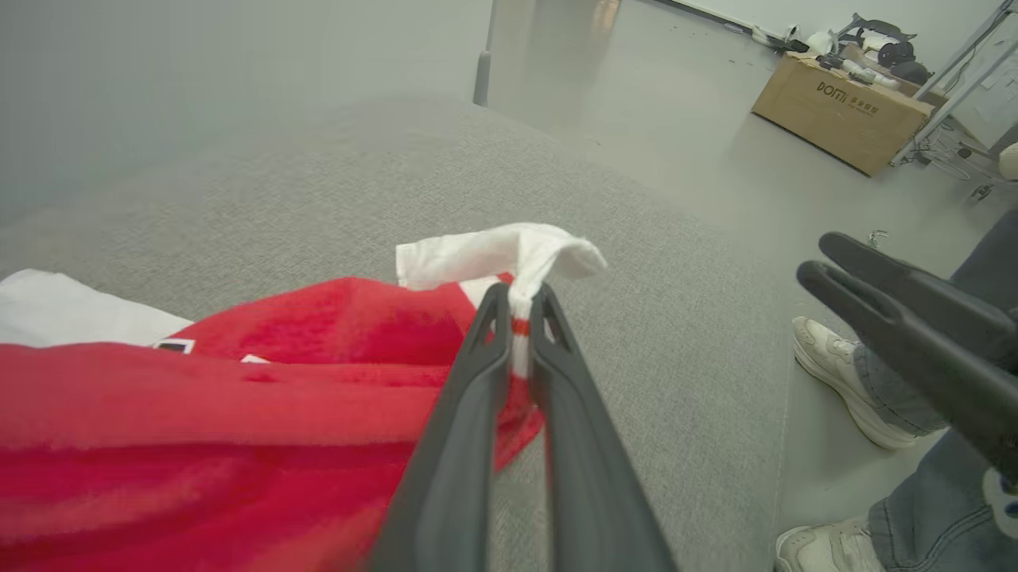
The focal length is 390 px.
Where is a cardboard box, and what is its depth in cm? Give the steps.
Location: (843, 112)
Endpoints: (774, 72), (906, 144)
Span in the image = √((906 - 774)² + (144 - 72)²) = 150 px
Actual span ≈ 56.8 cm
Distance from the camera = focal length × actual span / span in the image = 390 × 56.8 / 150 = 147.7 cm
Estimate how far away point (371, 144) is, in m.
0.35
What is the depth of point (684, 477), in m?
0.20
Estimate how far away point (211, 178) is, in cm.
28.3
